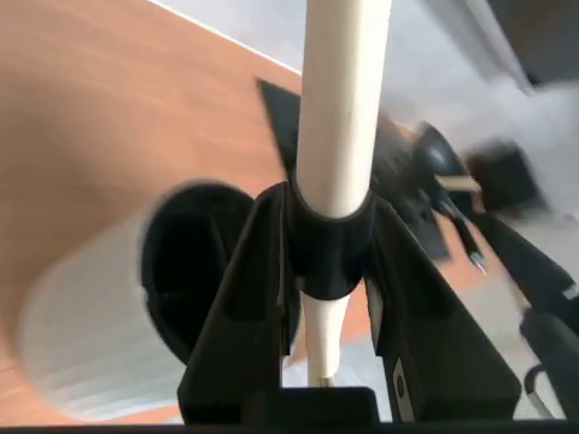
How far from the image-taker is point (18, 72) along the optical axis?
1.337 ft

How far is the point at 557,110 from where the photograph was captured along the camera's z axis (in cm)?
135.2

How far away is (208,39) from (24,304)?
517mm

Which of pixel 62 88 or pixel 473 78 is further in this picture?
pixel 473 78

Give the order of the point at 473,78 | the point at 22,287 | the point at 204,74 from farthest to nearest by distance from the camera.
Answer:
the point at 473,78, the point at 204,74, the point at 22,287

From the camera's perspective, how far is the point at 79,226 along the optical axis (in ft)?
1.312

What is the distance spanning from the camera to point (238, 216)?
27.4 cm

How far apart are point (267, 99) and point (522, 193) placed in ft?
3.761

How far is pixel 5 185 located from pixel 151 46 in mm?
302

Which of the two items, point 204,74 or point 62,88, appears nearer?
point 62,88

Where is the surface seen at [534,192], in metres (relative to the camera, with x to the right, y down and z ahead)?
(0.909, -0.092, 1.409)

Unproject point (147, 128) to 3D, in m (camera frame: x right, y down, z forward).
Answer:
(-0.185, -0.117, 0.512)

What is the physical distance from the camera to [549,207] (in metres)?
1.484

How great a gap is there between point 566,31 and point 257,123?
2.257ft

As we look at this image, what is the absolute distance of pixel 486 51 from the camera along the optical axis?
985 millimetres

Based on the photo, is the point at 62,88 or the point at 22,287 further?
the point at 62,88

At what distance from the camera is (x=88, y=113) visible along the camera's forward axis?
45.2cm

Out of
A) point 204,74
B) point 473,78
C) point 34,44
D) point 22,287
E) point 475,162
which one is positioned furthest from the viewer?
point 475,162

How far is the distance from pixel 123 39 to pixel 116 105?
0.110m

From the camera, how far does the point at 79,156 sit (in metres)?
0.425

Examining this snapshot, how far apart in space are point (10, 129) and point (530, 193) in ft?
5.129

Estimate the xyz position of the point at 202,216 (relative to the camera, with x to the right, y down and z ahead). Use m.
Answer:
(-0.057, -0.001, 0.256)

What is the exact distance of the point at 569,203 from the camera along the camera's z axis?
5.381 feet
